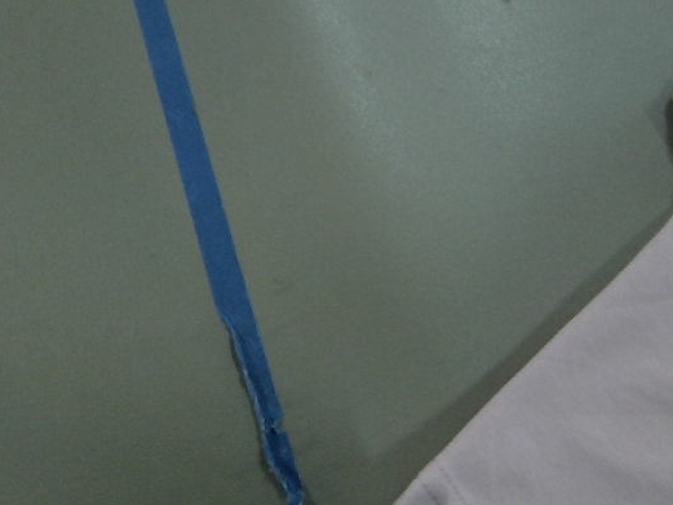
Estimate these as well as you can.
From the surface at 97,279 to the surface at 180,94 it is 2.5 in.
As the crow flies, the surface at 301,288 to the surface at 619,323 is 3.9 in.
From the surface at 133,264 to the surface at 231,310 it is 1.3 in.
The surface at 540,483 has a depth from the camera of 6.9 in.
